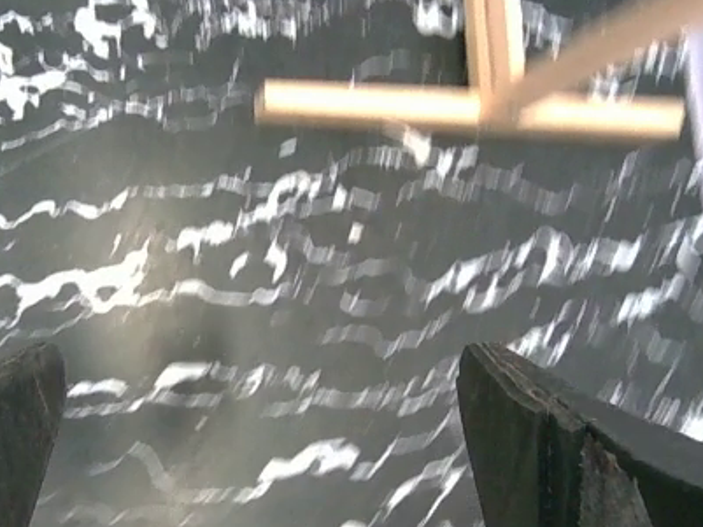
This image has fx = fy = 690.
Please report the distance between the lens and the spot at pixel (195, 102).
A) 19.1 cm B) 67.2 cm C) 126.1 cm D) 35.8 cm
D
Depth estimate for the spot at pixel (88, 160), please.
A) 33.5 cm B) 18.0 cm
A
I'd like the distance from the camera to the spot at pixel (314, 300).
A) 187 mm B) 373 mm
B
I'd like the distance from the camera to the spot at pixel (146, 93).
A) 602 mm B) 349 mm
B
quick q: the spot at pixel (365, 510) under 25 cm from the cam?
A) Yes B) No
B
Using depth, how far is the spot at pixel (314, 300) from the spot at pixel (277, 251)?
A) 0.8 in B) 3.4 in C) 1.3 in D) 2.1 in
C
